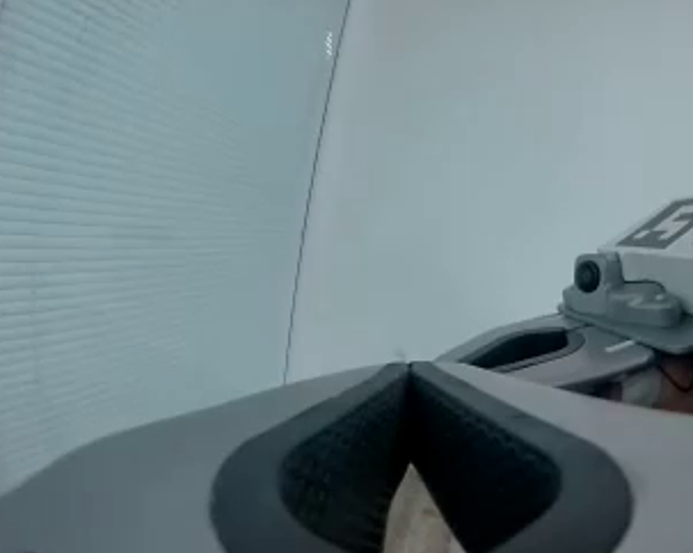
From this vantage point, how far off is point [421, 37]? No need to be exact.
roughly 4 feet
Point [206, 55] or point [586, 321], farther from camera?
point [206, 55]
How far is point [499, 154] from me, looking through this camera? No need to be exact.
roughly 4 feet
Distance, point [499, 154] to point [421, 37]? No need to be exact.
roughly 2 feet
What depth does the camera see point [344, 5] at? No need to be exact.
roughly 4 feet
